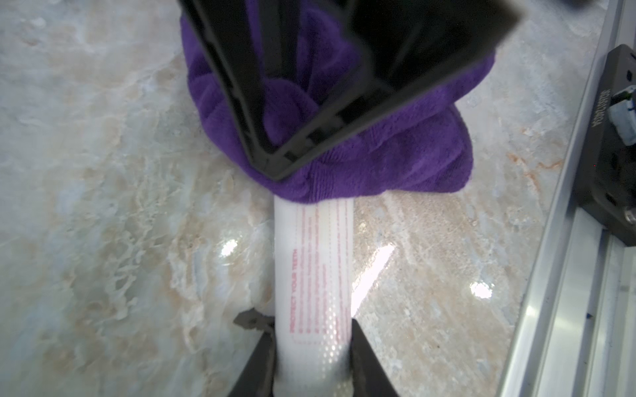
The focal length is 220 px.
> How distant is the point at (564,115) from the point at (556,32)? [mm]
~99 mm
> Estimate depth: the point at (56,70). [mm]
~108 mm
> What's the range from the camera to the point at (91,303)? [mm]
~88 mm
